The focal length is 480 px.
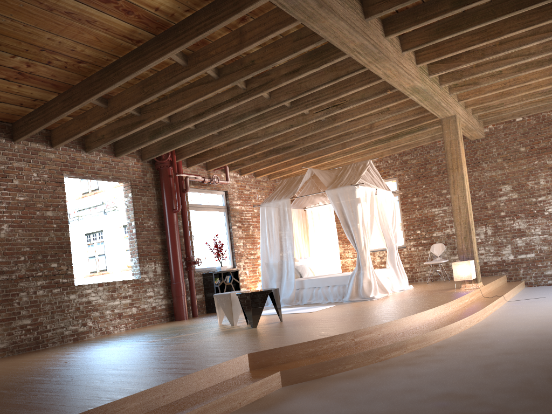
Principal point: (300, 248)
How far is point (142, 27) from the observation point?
5161mm

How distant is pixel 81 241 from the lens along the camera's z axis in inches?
1070

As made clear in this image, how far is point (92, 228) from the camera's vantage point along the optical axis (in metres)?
26.5

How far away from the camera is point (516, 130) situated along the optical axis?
411 inches

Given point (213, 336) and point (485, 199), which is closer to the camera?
point (213, 336)

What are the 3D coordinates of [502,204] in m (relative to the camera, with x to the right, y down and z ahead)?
(4.53, -0.98, 10.62)

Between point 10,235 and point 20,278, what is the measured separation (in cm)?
63

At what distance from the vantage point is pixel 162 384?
3.63 metres

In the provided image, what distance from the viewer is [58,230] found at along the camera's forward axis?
7.47 meters

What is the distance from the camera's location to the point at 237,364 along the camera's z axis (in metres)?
4.37

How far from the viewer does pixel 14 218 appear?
693 centimetres

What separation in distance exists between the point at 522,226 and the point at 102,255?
73.2ft

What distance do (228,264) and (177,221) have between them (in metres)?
2.08

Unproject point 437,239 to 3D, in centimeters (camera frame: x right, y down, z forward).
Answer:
(332, -22, 1142)

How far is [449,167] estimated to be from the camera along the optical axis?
8635 mm

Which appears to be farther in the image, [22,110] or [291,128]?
[291,128]

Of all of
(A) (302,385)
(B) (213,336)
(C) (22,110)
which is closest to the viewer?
(A) (302,385)

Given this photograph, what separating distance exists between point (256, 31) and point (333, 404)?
4.09 m

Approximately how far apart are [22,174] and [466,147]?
8.97 m

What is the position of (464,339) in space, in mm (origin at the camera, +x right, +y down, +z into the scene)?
(1909, 1055, 5497)

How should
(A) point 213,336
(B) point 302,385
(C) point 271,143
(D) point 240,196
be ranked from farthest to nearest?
(D) point 240,196 → (C) point 271,143 → (A) point 213,336 → (B) point 302,385

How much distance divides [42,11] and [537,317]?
6.77m
